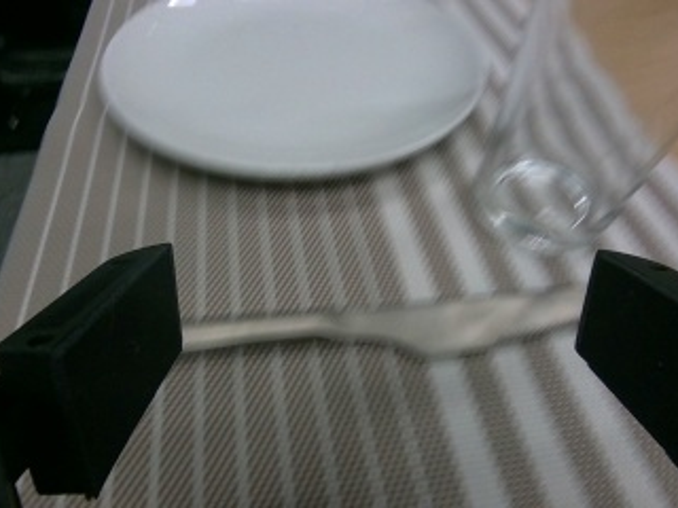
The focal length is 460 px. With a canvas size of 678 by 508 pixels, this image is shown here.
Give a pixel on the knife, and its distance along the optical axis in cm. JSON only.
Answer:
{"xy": [418, 327], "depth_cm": 16.4}

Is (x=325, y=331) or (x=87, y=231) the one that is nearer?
(x=325, y=331)

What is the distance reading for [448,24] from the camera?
0.903 feet

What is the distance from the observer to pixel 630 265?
8.5 cm

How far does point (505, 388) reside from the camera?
0.154 m

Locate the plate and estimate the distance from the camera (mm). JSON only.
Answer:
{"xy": [297, 79], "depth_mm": 259}

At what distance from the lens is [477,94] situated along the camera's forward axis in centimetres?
22.6

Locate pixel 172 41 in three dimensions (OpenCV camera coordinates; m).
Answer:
(-0.099, -0.127, 0.273)

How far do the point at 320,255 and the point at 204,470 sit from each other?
3.46 inches

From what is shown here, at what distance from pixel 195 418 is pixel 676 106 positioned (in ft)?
0.571

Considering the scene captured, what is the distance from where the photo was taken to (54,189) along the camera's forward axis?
0.675ft

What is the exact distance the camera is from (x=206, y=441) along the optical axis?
0.141m

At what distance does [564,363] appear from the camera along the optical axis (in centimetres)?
16.0

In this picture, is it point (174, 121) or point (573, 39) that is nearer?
point (573, 39)

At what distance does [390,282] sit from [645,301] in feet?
0.345

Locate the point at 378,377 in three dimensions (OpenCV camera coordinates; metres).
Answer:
(0.013, 0.042, 0.155)

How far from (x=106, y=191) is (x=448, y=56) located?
193 millimetres

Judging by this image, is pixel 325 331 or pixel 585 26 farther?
pixel 325 331

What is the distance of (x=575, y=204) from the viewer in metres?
0.168
